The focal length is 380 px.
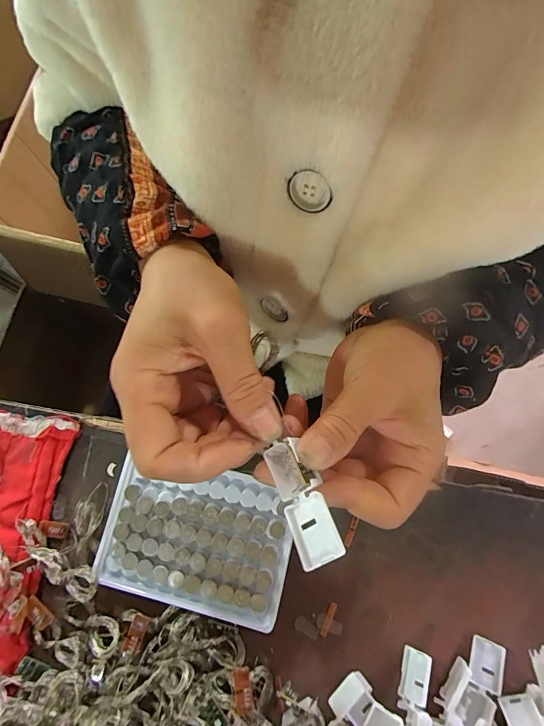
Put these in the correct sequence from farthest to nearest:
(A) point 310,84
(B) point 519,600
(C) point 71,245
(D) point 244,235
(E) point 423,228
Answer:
(C) point 71,245 > (B) point 519,600 > (D) point 244,235 > (E) point 423,228 > (A) point 310,84

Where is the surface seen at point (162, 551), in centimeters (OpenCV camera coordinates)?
(-7.6, 13.1, 26.6)

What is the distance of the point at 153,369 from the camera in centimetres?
17.0

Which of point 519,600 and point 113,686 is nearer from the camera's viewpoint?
point 113,686

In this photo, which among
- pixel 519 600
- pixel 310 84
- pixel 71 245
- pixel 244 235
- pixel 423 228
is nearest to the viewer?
pixel 310 84

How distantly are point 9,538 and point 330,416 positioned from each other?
0.263 m

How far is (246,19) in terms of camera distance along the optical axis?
15.0 centimetres

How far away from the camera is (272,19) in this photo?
15.1 cm

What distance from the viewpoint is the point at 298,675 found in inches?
10.35

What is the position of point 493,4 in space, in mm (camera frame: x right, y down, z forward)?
(82, -132, 141)

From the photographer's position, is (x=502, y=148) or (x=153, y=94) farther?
(x=153, y=94)

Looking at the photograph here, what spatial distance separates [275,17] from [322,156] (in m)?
0.054

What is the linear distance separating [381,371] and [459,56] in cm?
13.6

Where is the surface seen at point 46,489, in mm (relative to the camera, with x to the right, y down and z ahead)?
(-171, 96, 290)

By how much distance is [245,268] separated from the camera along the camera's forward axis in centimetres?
24.7

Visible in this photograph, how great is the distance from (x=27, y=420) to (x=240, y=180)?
0.249 m

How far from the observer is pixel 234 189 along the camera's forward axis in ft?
0.662

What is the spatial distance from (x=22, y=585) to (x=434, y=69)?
39.1cm

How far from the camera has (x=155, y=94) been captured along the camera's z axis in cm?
19.5

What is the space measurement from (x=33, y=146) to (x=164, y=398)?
719mm

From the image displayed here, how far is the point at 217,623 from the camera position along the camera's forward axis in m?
0.265

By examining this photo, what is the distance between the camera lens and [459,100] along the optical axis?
0.164 meters
